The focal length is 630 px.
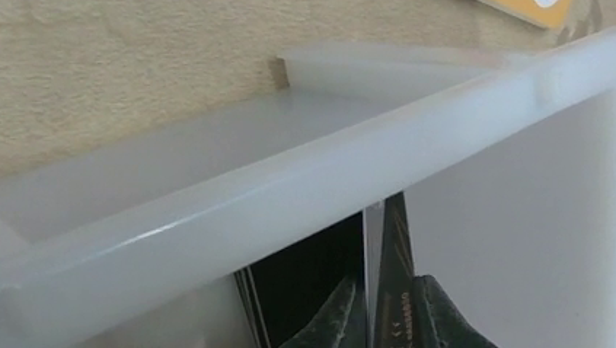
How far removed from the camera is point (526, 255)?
15.2cm

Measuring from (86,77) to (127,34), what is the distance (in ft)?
0.042

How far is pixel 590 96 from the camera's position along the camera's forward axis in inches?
4.53

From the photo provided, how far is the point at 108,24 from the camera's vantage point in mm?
142

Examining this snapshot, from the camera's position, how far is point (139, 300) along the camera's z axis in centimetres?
7.2

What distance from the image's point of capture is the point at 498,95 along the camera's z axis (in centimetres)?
9.9

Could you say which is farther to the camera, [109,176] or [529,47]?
[529,47]

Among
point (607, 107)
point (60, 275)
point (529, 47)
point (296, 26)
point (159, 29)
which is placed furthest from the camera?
point (529, 47)

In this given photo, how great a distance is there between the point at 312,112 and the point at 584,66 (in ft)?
0.186

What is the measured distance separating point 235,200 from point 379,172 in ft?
0.073

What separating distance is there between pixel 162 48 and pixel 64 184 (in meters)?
0.040

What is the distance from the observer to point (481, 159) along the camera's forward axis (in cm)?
15.2

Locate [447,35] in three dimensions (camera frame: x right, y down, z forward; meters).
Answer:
(0.045, -0.044, 0.201)

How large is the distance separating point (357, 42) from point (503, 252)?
0.224 feet

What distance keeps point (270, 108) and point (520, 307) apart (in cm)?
8.2

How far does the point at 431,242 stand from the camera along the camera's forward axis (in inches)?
6.89

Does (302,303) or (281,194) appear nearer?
(281,194)

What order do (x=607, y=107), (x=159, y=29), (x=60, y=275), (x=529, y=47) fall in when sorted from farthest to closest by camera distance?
(x=529, y=47), (x=159, y=29), (x=607, y=107), (x=60, y=275)

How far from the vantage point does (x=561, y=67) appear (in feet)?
0.355

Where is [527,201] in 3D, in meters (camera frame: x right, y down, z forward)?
(0.052, 0.006, 0.146)

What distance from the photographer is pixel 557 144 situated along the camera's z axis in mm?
134

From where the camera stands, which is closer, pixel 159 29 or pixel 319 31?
pixel 159 29

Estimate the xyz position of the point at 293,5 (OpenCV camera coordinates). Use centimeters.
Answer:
(-0.3, -4.3, 16.7)
